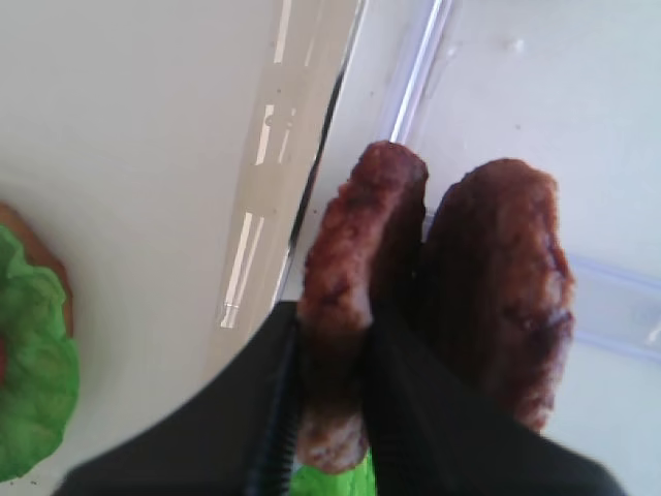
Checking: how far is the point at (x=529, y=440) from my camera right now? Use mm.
Roughly 64 millimetres from the viewpoint.
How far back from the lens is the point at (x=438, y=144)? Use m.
Roughly 0.184 metres from the viewpoint.
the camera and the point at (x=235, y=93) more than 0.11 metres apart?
Yep.
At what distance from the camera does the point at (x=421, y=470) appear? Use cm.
5.8 centimetres.
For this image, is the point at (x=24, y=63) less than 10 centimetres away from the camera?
Nope.
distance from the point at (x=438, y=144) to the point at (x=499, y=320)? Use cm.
~9.5 centimetres
